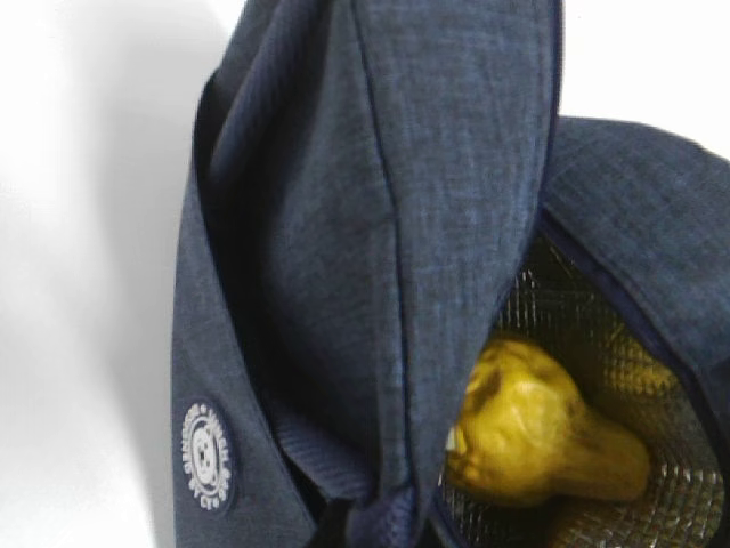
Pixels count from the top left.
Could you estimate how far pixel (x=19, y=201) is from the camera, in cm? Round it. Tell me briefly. Pixel (x=19, y=201) is at a depth of 25 cm.
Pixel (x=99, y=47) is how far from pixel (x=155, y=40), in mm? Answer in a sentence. The vector from pixel (x=155, y=40) to pixel (x=99, y=47) has a length of 26 mm.
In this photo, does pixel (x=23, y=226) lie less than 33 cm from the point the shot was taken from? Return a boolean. True
